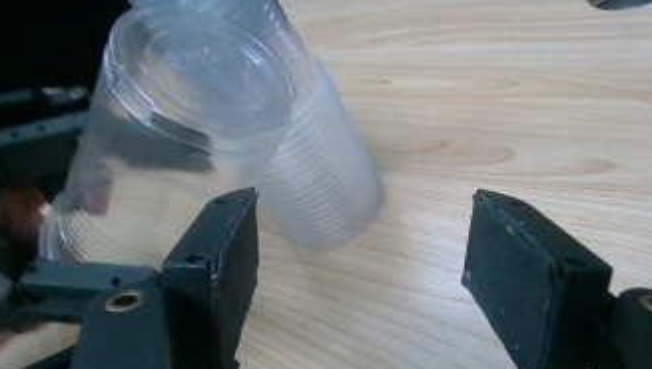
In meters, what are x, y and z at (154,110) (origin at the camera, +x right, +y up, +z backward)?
(-0.047, 0.020, -0.117)

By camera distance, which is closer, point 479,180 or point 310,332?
point 310,332

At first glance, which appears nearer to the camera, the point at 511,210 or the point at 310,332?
the point at 511,210

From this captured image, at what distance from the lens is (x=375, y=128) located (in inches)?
12.58

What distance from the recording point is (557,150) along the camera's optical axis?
24.2cm

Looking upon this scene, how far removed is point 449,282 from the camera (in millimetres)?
215

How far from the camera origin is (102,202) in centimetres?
13.9

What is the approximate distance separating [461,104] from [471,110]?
0.035 feet

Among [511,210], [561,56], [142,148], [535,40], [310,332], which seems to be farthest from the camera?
[535,40]

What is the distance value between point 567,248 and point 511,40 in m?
0.289

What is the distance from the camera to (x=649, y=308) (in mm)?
67

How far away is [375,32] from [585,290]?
1.238 feet

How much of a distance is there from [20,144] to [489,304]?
17.6cm

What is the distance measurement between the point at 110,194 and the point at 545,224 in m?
0.123

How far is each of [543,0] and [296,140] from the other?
258mm

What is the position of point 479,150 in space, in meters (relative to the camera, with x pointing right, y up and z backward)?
(0.093, 0.020, -0.265)

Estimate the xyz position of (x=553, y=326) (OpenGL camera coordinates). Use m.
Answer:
(0.039, -0.024, -0.074)

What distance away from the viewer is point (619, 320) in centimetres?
6.7

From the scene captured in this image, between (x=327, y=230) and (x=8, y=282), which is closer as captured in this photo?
(x=8, y=282)

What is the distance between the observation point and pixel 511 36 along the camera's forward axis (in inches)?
12.91

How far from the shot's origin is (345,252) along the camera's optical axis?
0.253 metres

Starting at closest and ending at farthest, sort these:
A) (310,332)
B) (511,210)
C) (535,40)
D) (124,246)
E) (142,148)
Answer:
(511,210), (142,148), (124,246), (310,332), (535,40)

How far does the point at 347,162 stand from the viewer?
233mm
